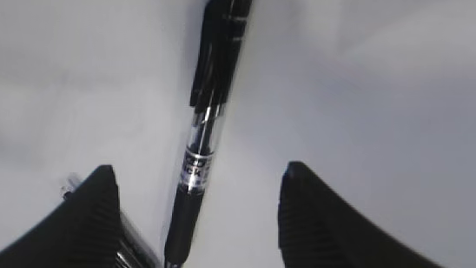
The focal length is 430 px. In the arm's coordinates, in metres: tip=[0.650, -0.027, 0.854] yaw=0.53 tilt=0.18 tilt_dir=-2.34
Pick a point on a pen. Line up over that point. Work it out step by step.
Pen: pixel (226, 11)
Going straight down, the gripper lands at: (214, 97)
Gap right in the image ≈ 0.003 m
Gap up in the image ≈ 0.032 m
Image right, in the arm's axes = (cos(yaw), sin(yaw)) = (cos(0.53), sin(0.53)) = (0.863, 0.506)
Image up, in the arm's axes = (-sin(yaw), cos(yaw)) = (-0.506, 0.863)
Move = gap right × image right + gap up × image up = 0.003 × (0.863, 0.506) + 0.032 × (-0.506, 0.863) = (-0.014, 0.029) m
Goal = tip + move = (0.650, -0.027) + (-0.014, 0.029) = (0.636, 0.002) m
Distance to move = √((-0.014)² + 0.029²) = 0.032 m
Lined up already (within 0.02 m)? 0.032 ≥ 0.02, so no
